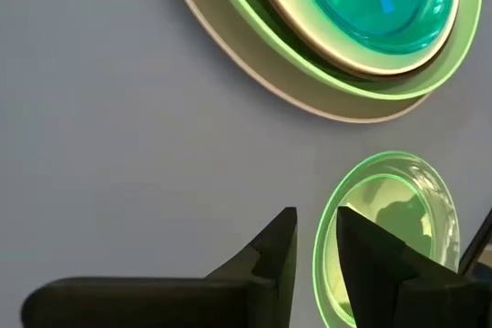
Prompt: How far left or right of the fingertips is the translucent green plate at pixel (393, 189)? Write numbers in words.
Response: Seven centimetres right.

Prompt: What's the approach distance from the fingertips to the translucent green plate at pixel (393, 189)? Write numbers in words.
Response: Twelve centimetres.

